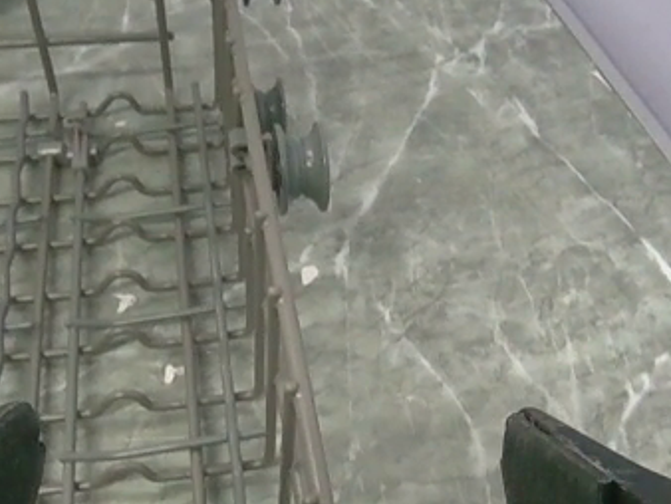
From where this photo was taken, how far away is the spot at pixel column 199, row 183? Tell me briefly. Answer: Somewhere near 36.1 centimetres.
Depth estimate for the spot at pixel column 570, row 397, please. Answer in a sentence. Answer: The depth is 30.3 centimetres.
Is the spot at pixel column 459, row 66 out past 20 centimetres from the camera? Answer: yes
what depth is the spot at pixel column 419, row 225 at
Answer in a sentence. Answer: The camera is 36.1 centimetres from the spot at pixel column 419, row 225.
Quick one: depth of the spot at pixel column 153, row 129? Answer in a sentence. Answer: I'd estimate 37.9 centimetres.
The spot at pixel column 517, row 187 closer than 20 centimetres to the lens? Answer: no
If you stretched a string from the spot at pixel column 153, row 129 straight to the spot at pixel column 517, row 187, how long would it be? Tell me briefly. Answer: Approximately 17.7 centimetres.
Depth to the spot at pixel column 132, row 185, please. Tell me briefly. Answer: Close to 36.1 centimetres.
